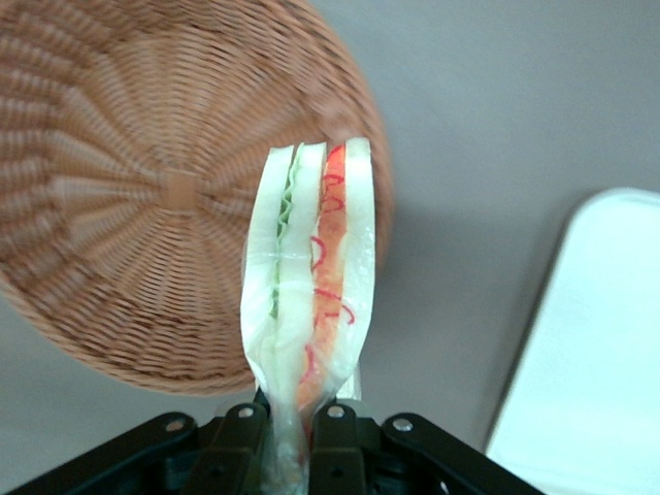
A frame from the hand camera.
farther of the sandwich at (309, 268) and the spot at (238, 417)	the sandwich at (309, 268)
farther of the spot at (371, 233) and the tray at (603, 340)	the tray at (603, 340)
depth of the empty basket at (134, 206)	11.9 inches
